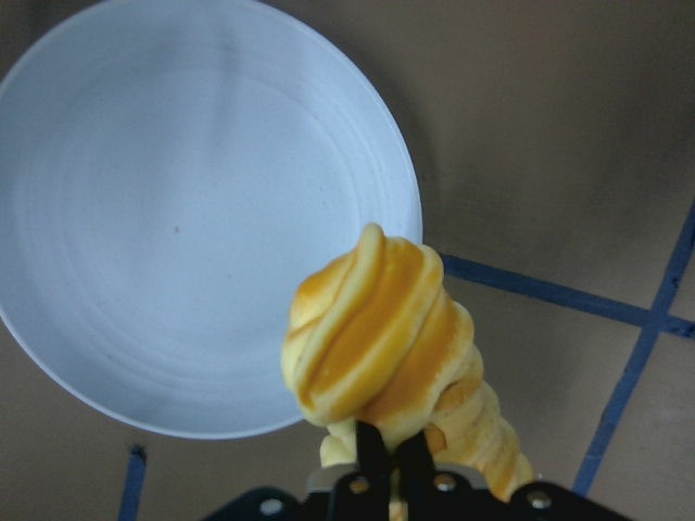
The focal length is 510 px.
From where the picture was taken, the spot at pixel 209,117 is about 237 mm away.
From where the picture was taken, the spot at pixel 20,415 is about 273 mm away.
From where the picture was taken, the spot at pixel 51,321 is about 243 mm away.
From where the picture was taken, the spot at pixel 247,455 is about 281 mm away.
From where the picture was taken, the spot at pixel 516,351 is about 268 mm away.
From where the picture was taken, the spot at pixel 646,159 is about 246 mm away.
